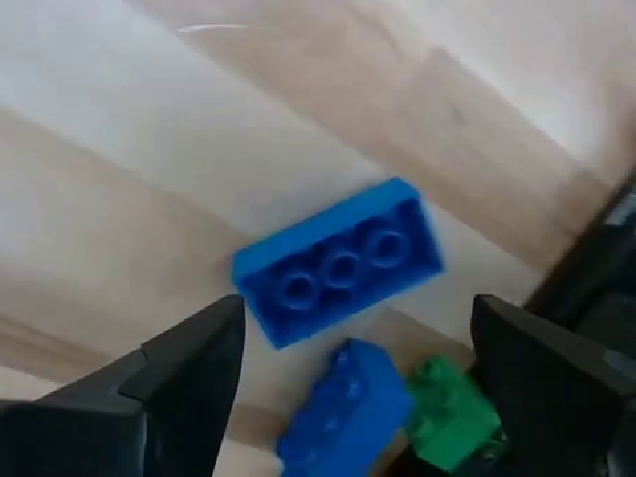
In this image, the depth of the blue six-stud brick near (338, 277) is roughly 15cm.
Measured from the camera, the green block near (455, 406) is 16cm away.
The estimated depth of point (557, 138) from the camera is 16cm.
Point (25, 312) appears at a camera distance of 14cm.
Depth-wise, of point (174, 174) and point (433, 281), the nearer is point (174, 174).
